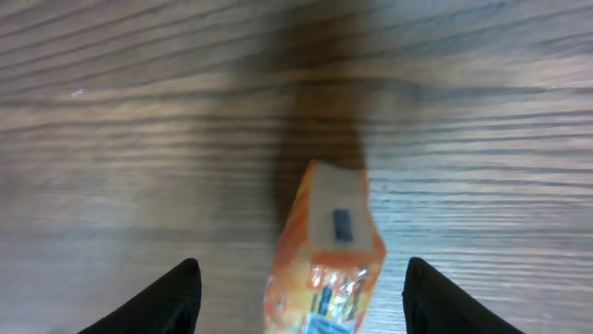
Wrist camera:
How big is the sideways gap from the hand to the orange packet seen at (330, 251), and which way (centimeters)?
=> right 1.1
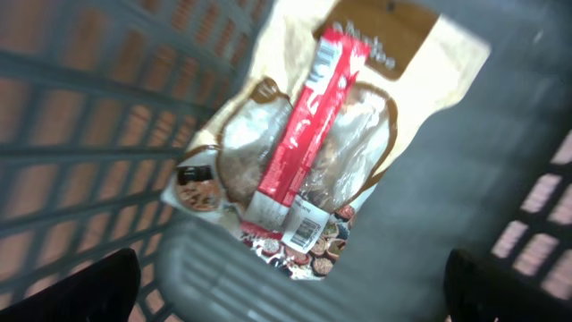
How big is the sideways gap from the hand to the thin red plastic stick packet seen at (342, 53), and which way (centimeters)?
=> right 3.9
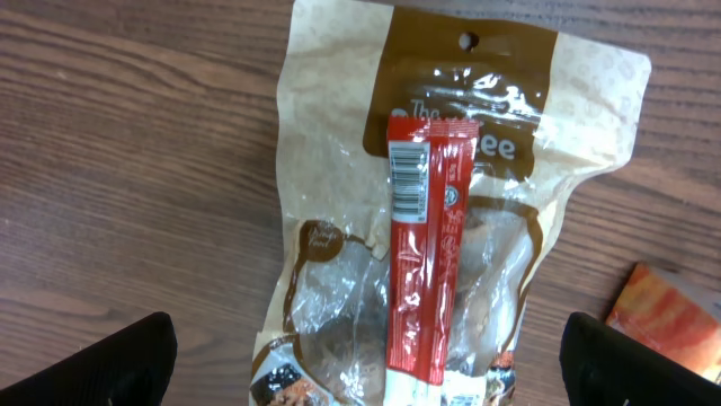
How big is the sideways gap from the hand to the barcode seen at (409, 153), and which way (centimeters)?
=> right 1.9
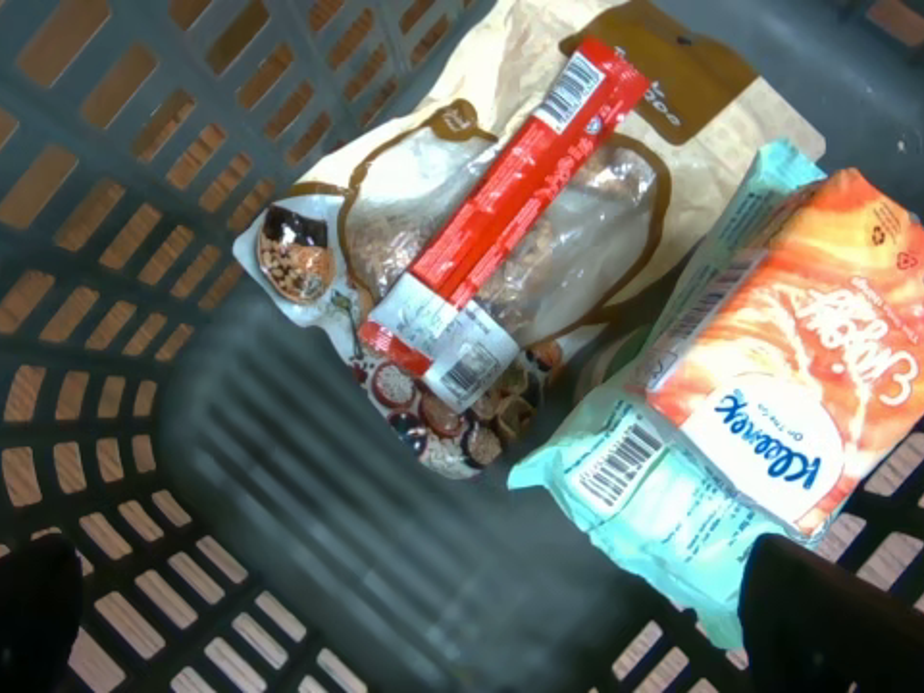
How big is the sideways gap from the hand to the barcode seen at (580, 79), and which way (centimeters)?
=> right 7.5
